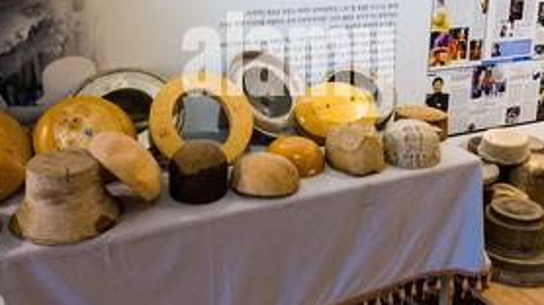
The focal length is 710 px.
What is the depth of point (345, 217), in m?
2.132
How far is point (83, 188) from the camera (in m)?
1.792
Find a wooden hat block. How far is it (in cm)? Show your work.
Location: (65, 200)
Edge pixels: (14, 233), (100, 176)
Span in the image = sqrt((100 - 14)^2 + (233 - 176)^2) = 103 px
True span ≈ 26.0 cm
Distance = focal length * true span / span in the image = 710 * 26.0 / 103 = 179.2 cm
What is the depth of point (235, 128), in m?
2.178
